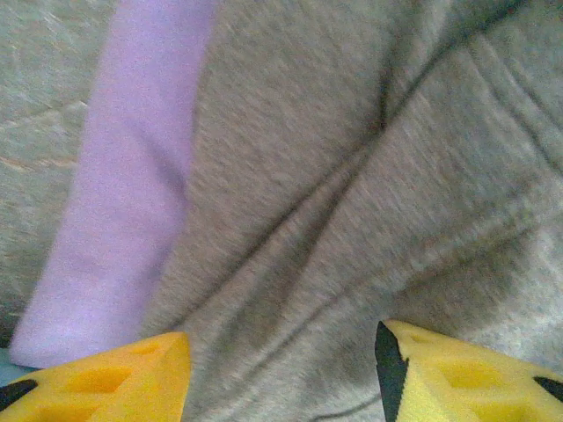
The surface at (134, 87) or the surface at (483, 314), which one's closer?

Looks like the surface at (483, 314).

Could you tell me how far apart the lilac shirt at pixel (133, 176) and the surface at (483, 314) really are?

Around 13.1 cm, point to point.

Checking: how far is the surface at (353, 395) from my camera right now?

Depth: 10.6 cm.

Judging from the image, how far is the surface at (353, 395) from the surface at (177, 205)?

I get 9.5 cm.

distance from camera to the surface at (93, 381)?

7.2 cm from the camera.

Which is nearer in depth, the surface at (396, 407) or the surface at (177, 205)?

It looks like the surface at (396, 407) is nearer.

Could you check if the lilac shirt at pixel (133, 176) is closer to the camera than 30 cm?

yep

